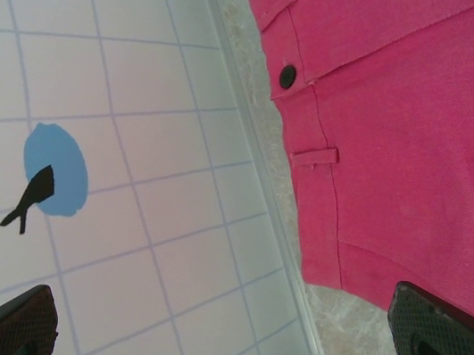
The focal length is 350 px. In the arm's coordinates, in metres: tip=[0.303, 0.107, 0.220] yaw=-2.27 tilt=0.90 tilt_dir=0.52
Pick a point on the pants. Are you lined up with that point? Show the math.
Pants: pixel (396, 126)
Going straight down, the gripper lands at: (468, 190)
Error right in the picture ≈ -0.048 m
Error up in the picture ≈ 0.040 m
Picture right, in the arm's axes = (cos(yaw), sin(yaw)) = (cos(-2.27), sin(-2.27)) = (-0.644, -0.765)
Picture up, in the arm's axes = (-sin(yaw), cos(yaw)) = (0.765, -0.644)
Move = error right × picture right + error up × picture up = -0.048 × (-0.644, -0.765) + 0.040 × (0.765, -0.644) = (0.062, 0.011) m
Target = tip + move = (0.303, 0.107) + (0.062, 0.011) = (0.365, 0.118) m
Length of the move = √(0.062² + 0.011²) = 0.063 m
Lined up (within 0.02 m)? 0.063 ≥ 0.02, so no
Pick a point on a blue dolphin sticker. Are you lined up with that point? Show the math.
Blue dolphin sticker: pixel (53, 175)
Going straight down, the gripper lands at: (468, 190)
Error right in the picture ≈ -0.257 m
Error up in the picture ≈ 0.001 m
Picture right, in the arm's axes = (cos(yaw), sin(yaw)) = (cos(-2.27), sin(-2.27)) = (-0.644, -0.765)
Picture up, in the arm's axes = (-sin(yaw), cos(yaw)) = (0.765, -0.644)
Move = error right × picture right + error up × picture up = -0.257 × (-0.644, -0.765) + 0.001 × (0.765, -0.644) = (0.166, 0.196) m
Target = tip + move = (0.303, 0.107) + (0.166, 0.196) = (0.469, 0.303) m
Length of the move = √(0.166² + 0.196²) = 0.257 m
Lined up (within 0.02 m)? 0.257 ≥ 0.02, so no
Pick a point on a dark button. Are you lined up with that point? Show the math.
Dark button: pixel (287, 76)
Going straight down, the gripper lands at: (468, 190)
Error right in the picture ≈ -0.145 m
Error up in the picture ≈ 0.083 m
Picture right, in the arm's axes = (cos(yaw), sin(yaw)) = (cos(-2.27), sin(-2.27)) = (-0.644, -0.765)
Picture up, in the arm's axes = (-sin(yaw), cos(yaw)) = (0.765, -0.644)
Move = error right × picture right + error up × picture up = -0.145 × (-0.644, -0.765) + 0.083 × (0.765, -0.644) = (0.157, 0.057) m
Target = tip + move = (0.303, 0.107) + (0.157, 0.057) = (0.460, 0.164) m
Length of the move = √(0.157² + 0.057²) = 0.167 m
Lined up (within 0.02 m)? 0.167 ≥ 0.02, so no
